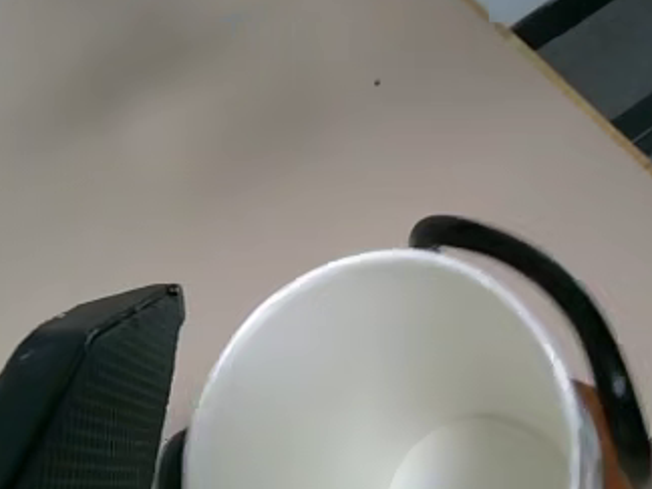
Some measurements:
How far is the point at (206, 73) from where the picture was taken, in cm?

37.6 cm.

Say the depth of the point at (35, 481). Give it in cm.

6.4 cm.

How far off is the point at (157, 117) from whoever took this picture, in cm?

37.6 cm.

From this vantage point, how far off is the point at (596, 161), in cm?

28.3 cm.

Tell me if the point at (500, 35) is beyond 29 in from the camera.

No.

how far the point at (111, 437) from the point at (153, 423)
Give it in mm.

14 mm.

